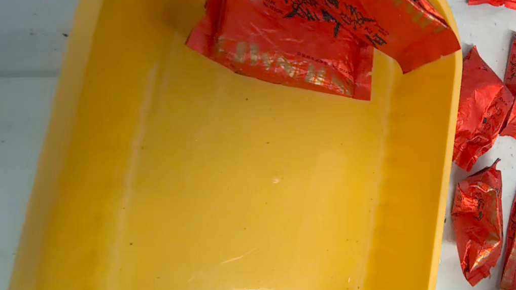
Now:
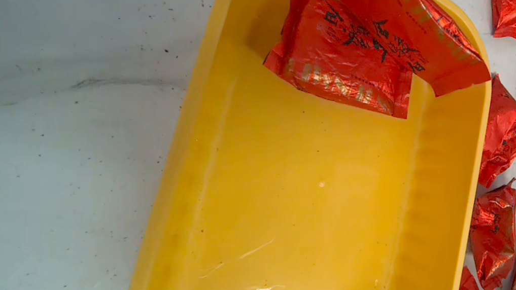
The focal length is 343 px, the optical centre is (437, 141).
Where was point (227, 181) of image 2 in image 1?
[158, 184]
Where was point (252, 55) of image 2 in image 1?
[174, 35]
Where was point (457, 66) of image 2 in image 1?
[422, 36]
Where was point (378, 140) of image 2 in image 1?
[340, 126]
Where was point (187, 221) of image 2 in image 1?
[108, 234]
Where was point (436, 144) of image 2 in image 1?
[406, 126]
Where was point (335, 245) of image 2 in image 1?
[296, 247]
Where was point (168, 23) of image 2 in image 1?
[65, 1]
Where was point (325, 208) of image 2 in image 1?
[282, 207]
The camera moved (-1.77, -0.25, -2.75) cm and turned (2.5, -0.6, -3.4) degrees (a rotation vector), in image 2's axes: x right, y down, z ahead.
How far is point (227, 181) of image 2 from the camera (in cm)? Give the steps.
Same point in image 1: (158, 184)
Lens distortion: small
Without the rotation = (158, 184) rotated by (-2.5, 0.6, 3.4) degrees = (160, 182)
Shift in x = 160 − 227 = -67 px
Pixels from centre = 160 − 437 = -277 px
Depth = (focal length × move right − pixels from centre × move ahead) ÷ shift = (343 × (-1.77) − (-277) × (-2.75)) ÷ (-67) = (-607.11 − 761.75) ÷ (-67) = -1368.86 ÷ (-67) = 20.4 cm
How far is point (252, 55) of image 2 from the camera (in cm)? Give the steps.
Same point in image 1: (174, 35)
Lens distortion: small, but non-square pixels can throw off triangulation
Depth ≈ 20.8 cm
